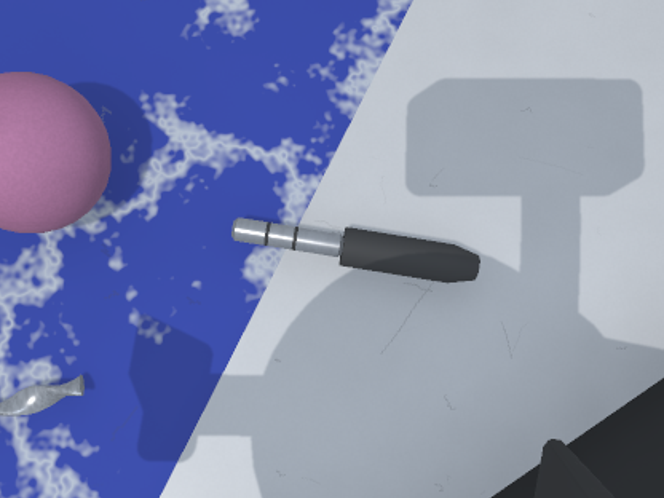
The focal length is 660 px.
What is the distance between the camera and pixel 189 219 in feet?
0.606

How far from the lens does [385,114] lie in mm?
194

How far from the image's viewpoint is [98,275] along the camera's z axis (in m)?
0.180

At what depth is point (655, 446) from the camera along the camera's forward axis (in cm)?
14.5

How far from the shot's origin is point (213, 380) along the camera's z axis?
176 millimetres

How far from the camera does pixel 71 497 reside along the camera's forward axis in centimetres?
16.8
